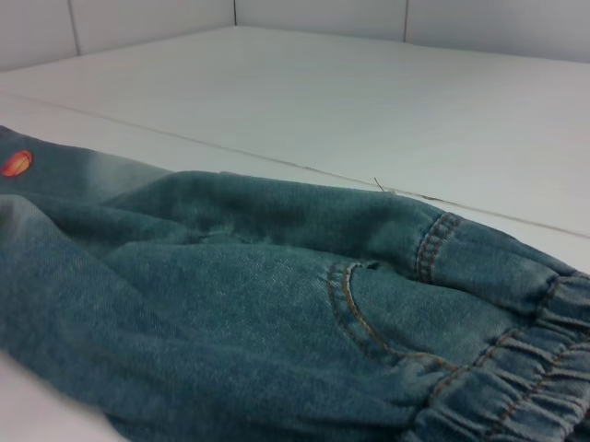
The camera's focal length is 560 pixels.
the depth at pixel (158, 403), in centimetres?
22.1 cm or so.
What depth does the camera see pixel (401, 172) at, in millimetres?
452 mm from the camera.
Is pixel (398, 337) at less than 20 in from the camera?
yes
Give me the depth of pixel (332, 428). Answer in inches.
I'd say 8.2 in.
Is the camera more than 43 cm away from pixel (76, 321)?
no
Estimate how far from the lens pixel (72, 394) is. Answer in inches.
That's 9.1 in.
